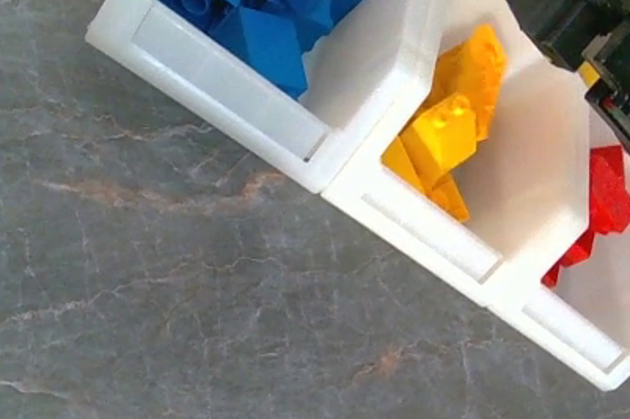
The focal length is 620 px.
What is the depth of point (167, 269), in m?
0.262
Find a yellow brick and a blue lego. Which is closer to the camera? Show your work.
Yellow brick: at (440, 138), depth: about 32.8 cm
Blue lego: at (263, 40), depth: about 28.6 cm
Comparison: 28.6 < 32.8
Closer to the camera: blue lego
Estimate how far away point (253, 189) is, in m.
0.302
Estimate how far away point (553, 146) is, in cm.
34.4
